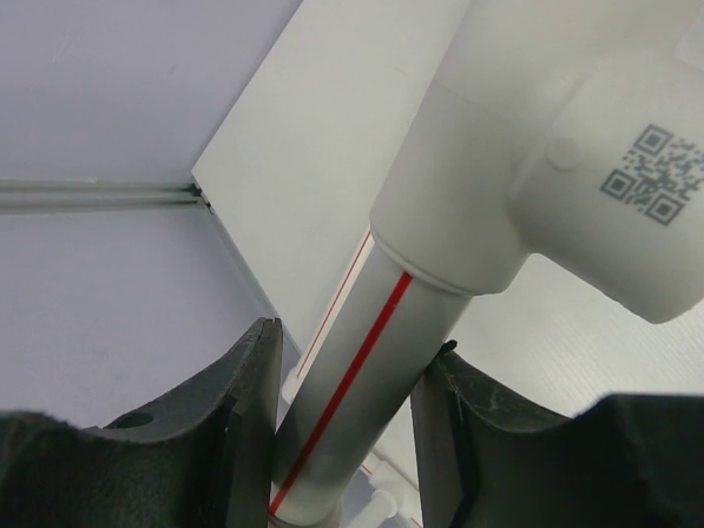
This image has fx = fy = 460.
What's the depth of the tee at [532, 165] in this frame? In mm, please.
84
distance camera pixel [48, 514]
In mm, please.
29
Give the 3D distance separating pixel [645, 357] and the tee at [532, 165]. In mm, please.
413
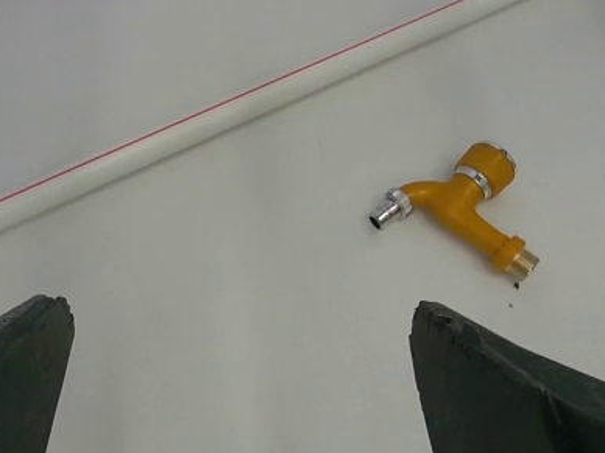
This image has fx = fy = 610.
What's the depth of the orange faucet at [462, 196] in this frame? In mm, please.
443
distance camera pixel [527, 223]
In mm, please.
461
Give the 3D distance separating the orange faucet at [462, 196] and pixel [320, 139]. In mm, please.
126
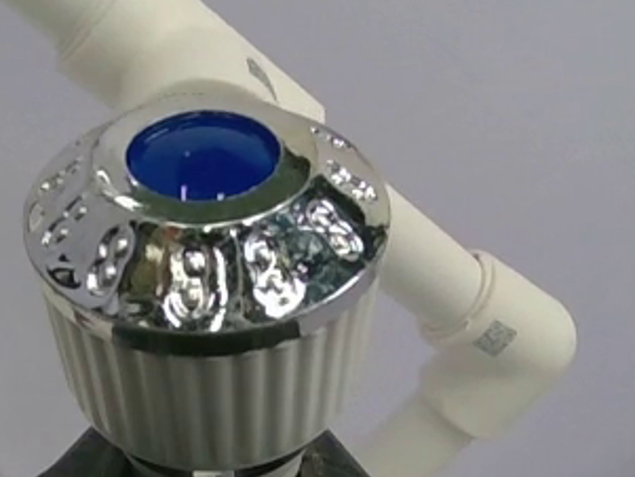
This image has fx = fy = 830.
What's the depth of the white faucet at [205, 243] in this frame? In mm, please.
78
distance camera pixel [376, 64]
In mm, please.
513
Give the 3D distance separating pixel [579, 288] and the white faucet at [205, 243]. In mm, please.
504
